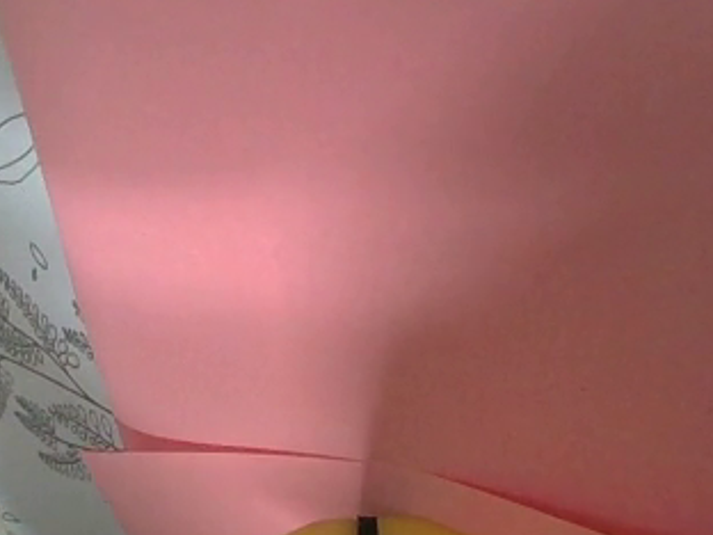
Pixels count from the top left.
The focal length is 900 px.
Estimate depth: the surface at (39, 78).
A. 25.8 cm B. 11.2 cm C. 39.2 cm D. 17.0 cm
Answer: B
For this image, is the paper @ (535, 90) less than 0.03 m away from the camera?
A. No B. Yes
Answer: A
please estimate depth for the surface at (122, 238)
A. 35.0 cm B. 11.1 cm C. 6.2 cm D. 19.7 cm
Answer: B
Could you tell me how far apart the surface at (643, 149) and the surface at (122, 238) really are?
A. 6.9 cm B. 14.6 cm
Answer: A
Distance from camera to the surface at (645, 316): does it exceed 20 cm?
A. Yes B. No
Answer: B
